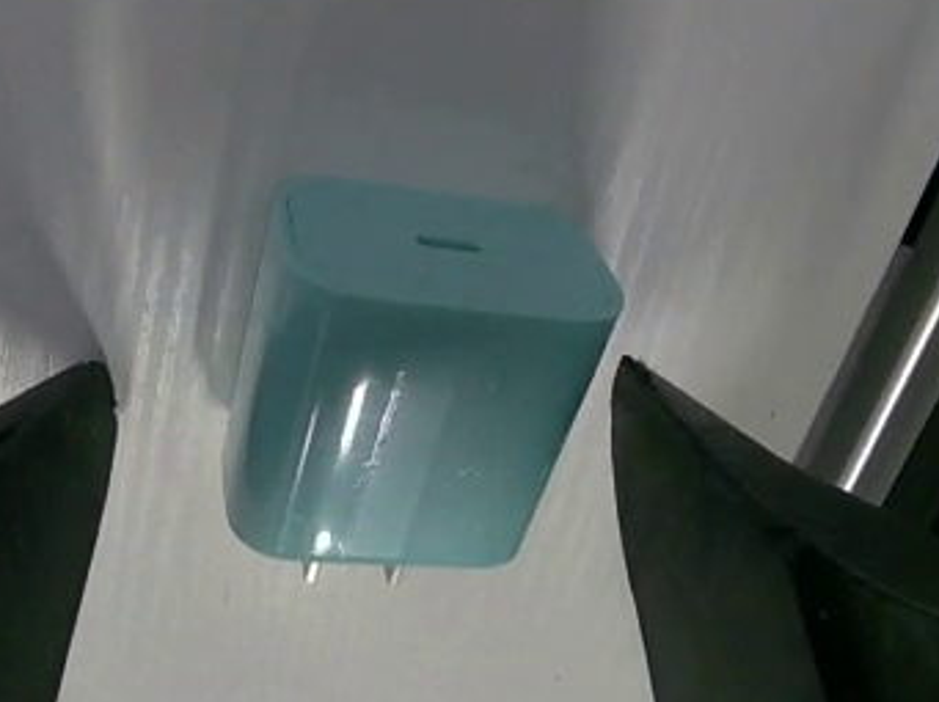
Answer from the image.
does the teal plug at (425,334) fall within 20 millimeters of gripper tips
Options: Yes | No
No
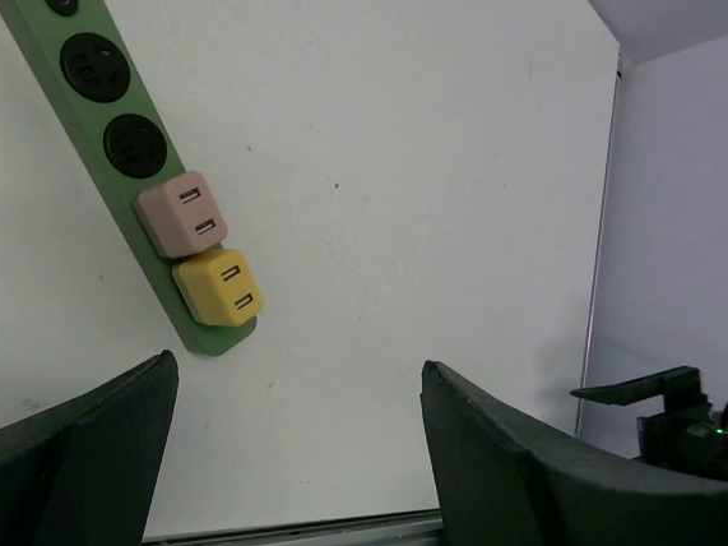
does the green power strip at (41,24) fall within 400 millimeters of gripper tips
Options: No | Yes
Yes
